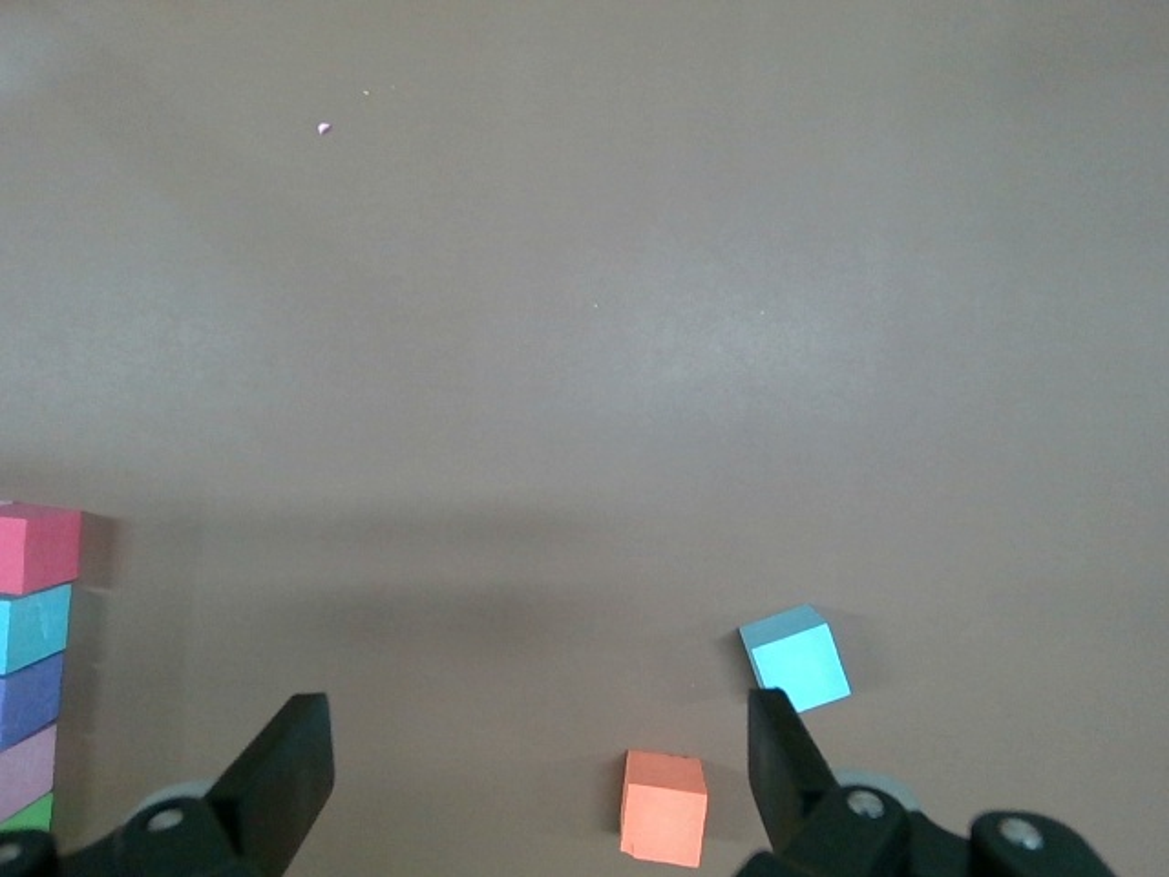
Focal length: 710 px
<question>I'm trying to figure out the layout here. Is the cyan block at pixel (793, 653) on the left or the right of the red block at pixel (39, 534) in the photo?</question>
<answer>right</answer>
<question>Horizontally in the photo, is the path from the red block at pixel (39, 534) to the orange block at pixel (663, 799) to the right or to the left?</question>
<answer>right</answer>
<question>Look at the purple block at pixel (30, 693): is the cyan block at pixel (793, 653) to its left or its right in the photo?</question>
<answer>right</answer>
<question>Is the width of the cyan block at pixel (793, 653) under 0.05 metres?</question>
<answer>no</answer>
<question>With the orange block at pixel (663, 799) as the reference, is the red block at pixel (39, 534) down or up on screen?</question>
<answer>up</answer>
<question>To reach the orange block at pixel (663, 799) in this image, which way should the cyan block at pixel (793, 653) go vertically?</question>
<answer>down</answer>
